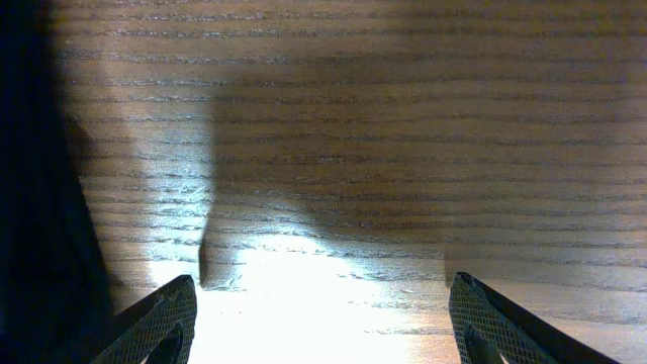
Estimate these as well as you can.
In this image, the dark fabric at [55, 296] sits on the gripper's left.
